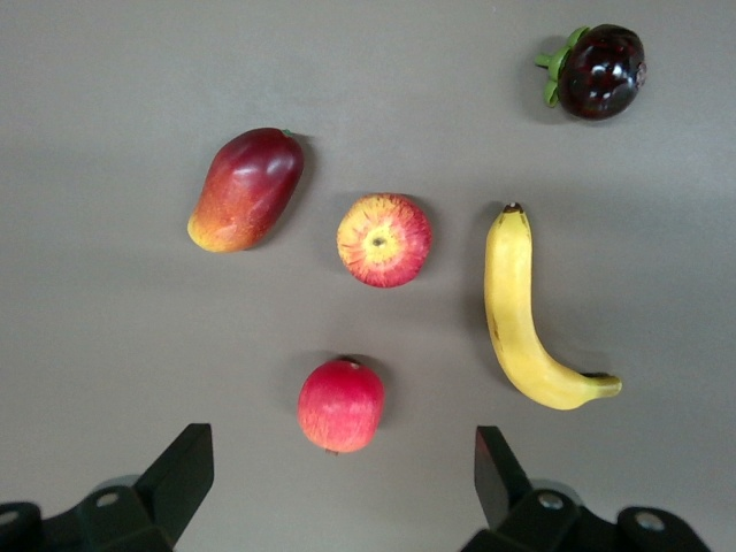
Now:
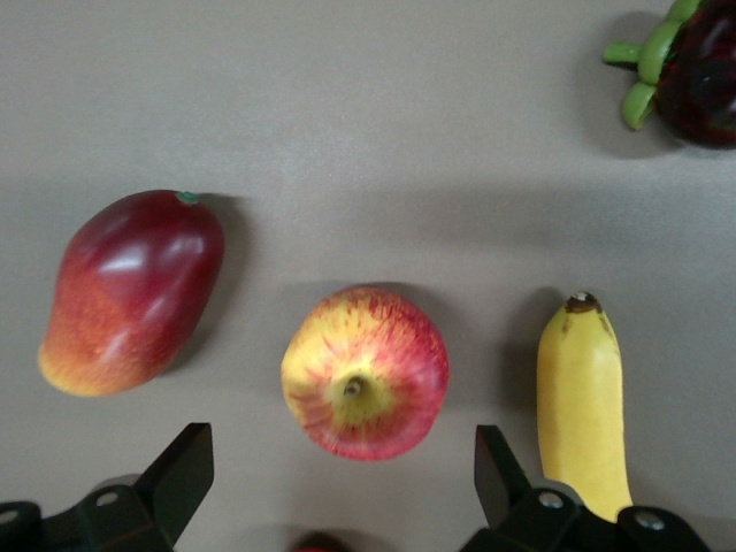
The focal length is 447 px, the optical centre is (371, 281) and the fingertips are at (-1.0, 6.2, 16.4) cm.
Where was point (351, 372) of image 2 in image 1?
[378, 232]
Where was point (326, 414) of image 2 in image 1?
[362, 256]
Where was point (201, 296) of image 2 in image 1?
[289, 192]
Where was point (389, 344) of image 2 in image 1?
[399, 217]
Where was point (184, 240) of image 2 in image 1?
[284, 158]
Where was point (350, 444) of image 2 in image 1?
[374, 274]
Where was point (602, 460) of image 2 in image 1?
[516, 298]
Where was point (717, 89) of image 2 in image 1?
[582, 86]
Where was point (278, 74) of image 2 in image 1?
[340, 59]
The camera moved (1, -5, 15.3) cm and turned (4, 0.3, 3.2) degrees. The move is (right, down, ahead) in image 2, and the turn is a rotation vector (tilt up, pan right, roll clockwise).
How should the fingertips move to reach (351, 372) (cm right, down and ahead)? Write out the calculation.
In image 1: (378, 232)
Lens distortion: small
With the camera's turn undone = (378, 232) rotated by (-4, -0.3, -3.2) degrees = (374, 263)
Shift in y = 263 - 372 = -109 px
Pixels from centre = 263 - 281 = -18 px
Depth = (focal length * move down - pixels from centre * move ahead) / shift = (447 * (-5) - (-18) * 15.3) / (-109) = (-2235 - (-275.4)) / (-109) = -1959.6 / (-109) = 18.0 cm
Right of the camera = (x - centre x) * depth / focal length = (351 - 371) * 18.0 / 447 = -0.8 cm
Down from the camera = (y - centre y) * depth / focal length = (372 - 281) * 18.0 / 447 = 3.7 cm
Offset = (right, down, depth) - fingertips = (-0.8, 3.7, 18.0) - (-1.0, 6.2, 16.4) = (0.2, -2.5, 1.6) cm
Would the fingertips close on that exact spot? no
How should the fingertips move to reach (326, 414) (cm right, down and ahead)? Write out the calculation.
In image 1: (362, 256)
Lens distortion: small
With the camera's turn undone = (362, 256) rotated by (-4, -0.3, -3.2) degrees = (359, 288)
Shift in y = 288 - 414 = -126 px
Pixels from centre = 288 - 281 = 7 px
Depth = (focal length * move down - pixels from centre * move ahead) / shift = (447 * (-5) - 7 * 15.3) / (-126) = (-2235 - 107.1) / (-126) = -2342.1 / (-126) = 18.6 cm
Right of the camera = (x - centre x) * depth / focal length = (326 - 371) * 18.6 / 447 = -1.9 cm
Down from the camera = (y - centre y) * depth / focal length = (414 - 281) * 18.6 / 447 = 5.5 cm
Offset = (right, down, depth) - fingertips = (-1.9, 5.5, 18.6) - (-1.0, 6.2, 16.4) = (-0.9, -0.7, 2.2) cm
Would the fingertips close on that exact spot? no
